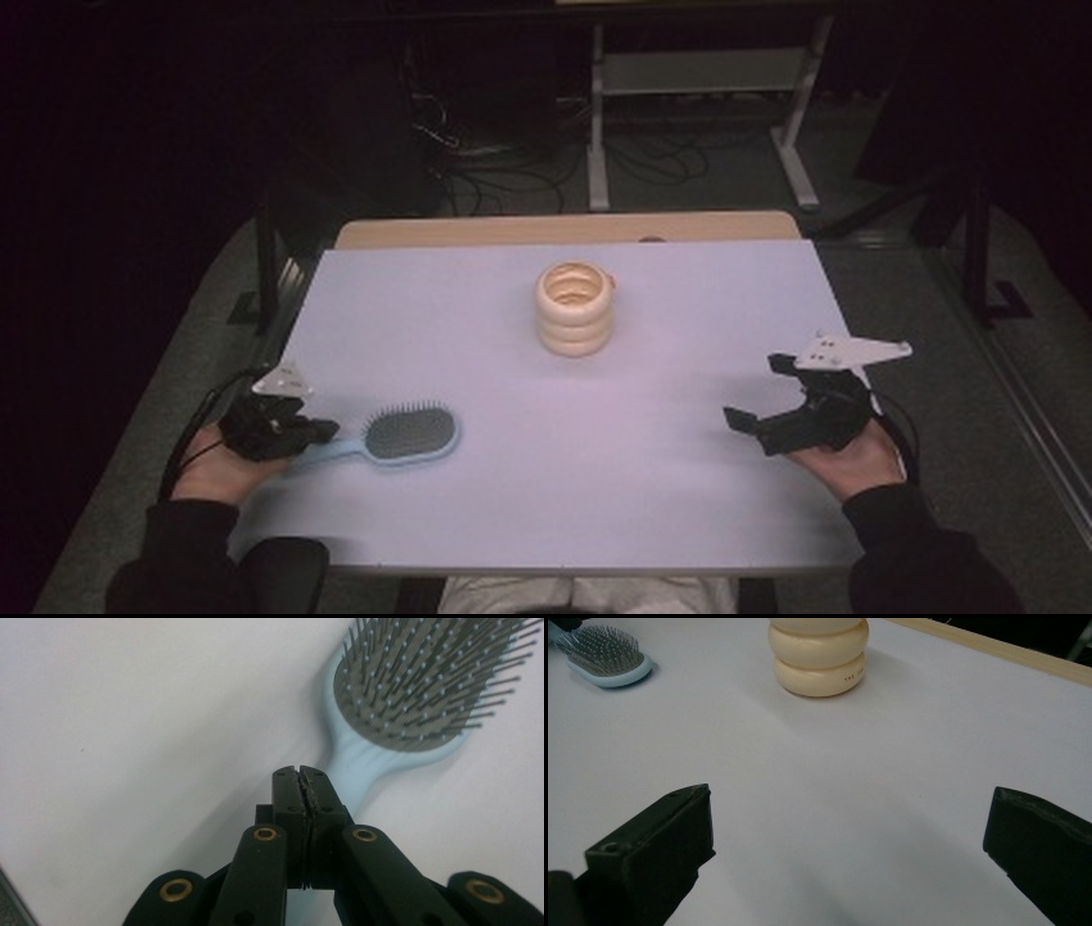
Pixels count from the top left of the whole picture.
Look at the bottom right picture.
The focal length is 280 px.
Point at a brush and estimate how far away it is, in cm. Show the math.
Location: (604, 650)
Edges: (576, 672), (632, 636)
Size in the image = √((632 − 576)² + (672 − 636)²) = 67 px
Actual size ≈ 8.1 cm
Distance from the camera = focal length × actual size ÷ size in the image = 280 × 8.1 ÷ 67 = 33.9 cm
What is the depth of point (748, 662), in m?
0.357
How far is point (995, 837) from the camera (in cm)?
8.5
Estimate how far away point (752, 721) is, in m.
0.278
